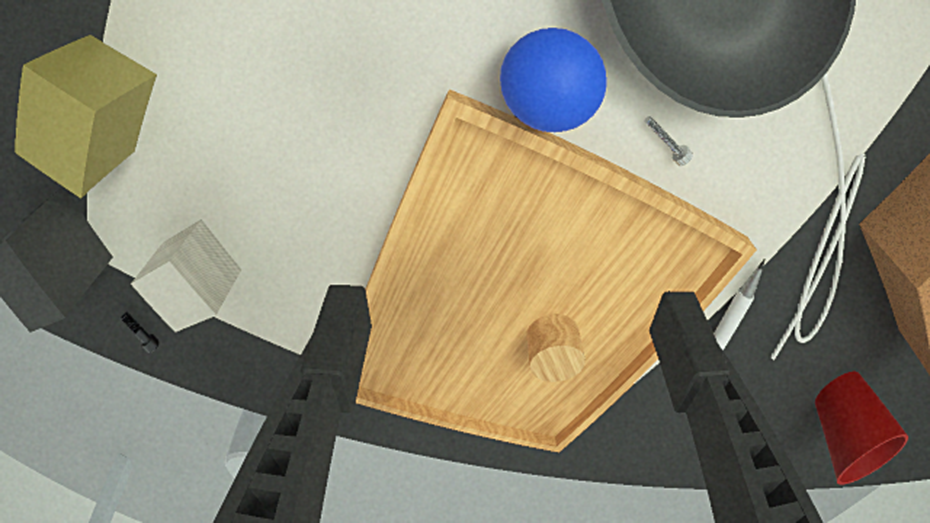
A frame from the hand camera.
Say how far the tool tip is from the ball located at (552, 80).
3.4 in.
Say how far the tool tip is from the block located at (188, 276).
7.2 in.
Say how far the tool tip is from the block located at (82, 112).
7.2 in.
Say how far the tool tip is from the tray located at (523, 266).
5.7 in.
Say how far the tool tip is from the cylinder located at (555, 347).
6.0 in.
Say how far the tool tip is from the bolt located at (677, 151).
5.6 in.
